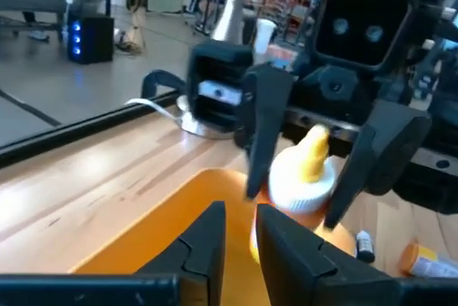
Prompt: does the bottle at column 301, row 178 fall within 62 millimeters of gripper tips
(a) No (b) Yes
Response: (b)

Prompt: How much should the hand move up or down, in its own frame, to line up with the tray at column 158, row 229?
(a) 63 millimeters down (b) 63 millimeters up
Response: (a)

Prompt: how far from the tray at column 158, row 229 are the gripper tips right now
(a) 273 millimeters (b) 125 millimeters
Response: (b)

